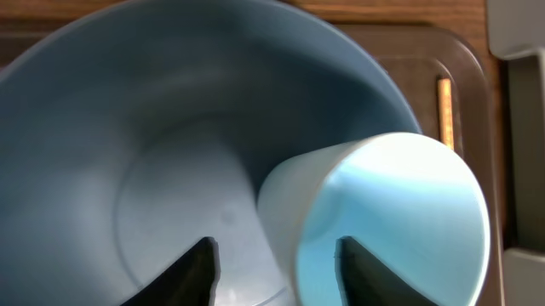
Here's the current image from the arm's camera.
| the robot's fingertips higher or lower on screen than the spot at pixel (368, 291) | higher |
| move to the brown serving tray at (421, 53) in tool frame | 10.2 centimeters to the right, 5.0 centimeters up, 13.2 centimeters forward |
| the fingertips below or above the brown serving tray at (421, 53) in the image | below |
